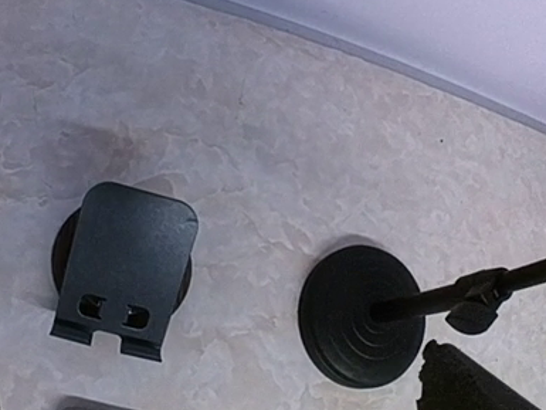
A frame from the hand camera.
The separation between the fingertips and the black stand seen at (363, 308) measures 285 mm.
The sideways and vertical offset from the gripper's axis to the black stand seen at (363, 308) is 118 mm right and 178 mm down.
